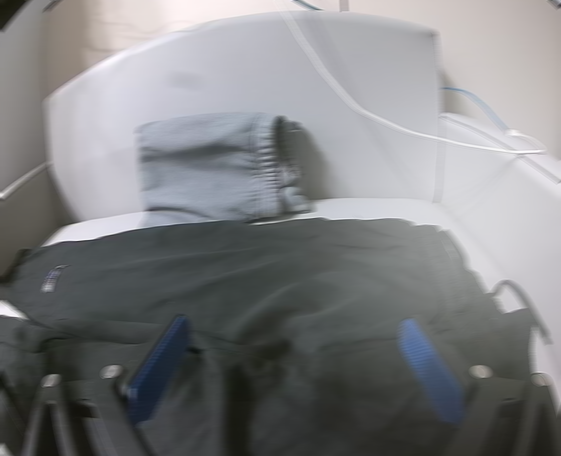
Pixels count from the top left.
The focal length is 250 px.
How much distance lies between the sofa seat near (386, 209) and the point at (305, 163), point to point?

about 18.4 cm

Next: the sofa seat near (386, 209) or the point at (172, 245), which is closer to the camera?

the point at (172, 245)

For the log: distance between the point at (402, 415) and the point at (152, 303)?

about 25.6 cm

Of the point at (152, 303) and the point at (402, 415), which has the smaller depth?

the point at (402, 415)

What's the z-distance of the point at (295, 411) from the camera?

about 15.4 cm

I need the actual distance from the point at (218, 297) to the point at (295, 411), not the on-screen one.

about 14.0 cm

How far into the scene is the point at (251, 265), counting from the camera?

about 29.3 cm

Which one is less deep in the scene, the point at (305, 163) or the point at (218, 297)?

the point at (218, 297)

